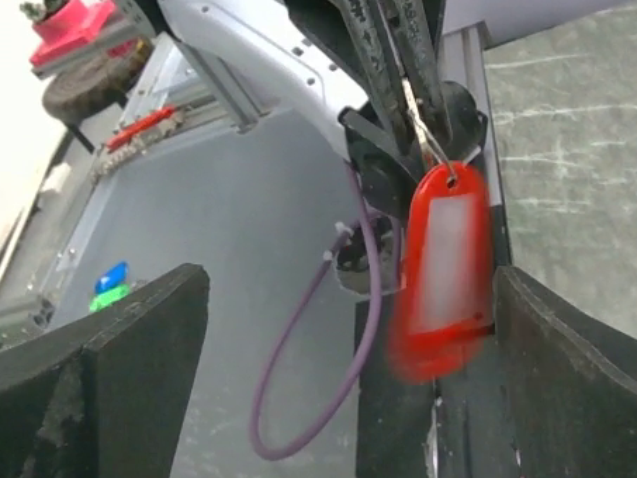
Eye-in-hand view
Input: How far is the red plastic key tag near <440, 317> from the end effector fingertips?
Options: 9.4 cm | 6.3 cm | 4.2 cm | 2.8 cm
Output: 2.8 cm
